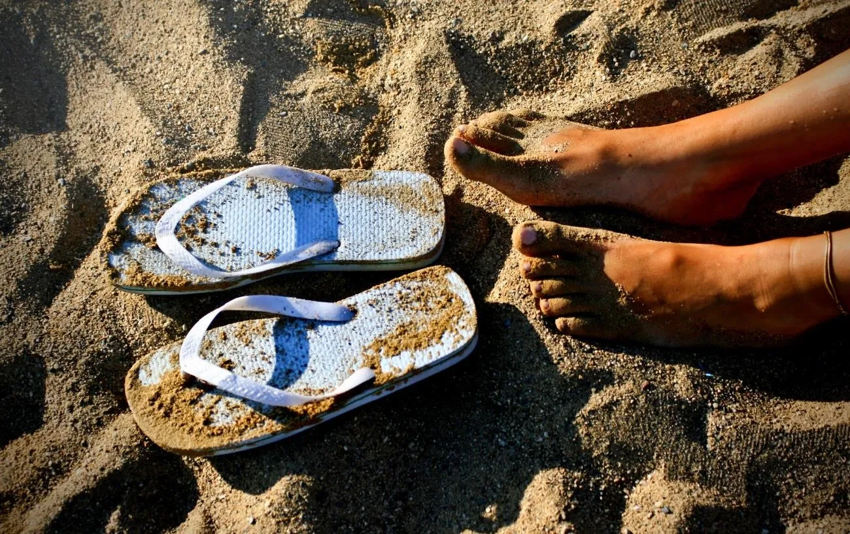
- farther from camera: the spot at pixel (178, 44) or the flip flop strap near (250, 385)?
= spot at pixel (178, 44)
- The flip flop near (297, 363) is less than 30 cm from camera, true? Yes or no?
= No
- Could you estimate how far the spot at pixel (10, 279) is from the camera (centimetres)?
= 66
- So which is further, the spot at pixel (237, 189) or the spot at pixel (812, 300)?
= spot at pixel (237, 189)
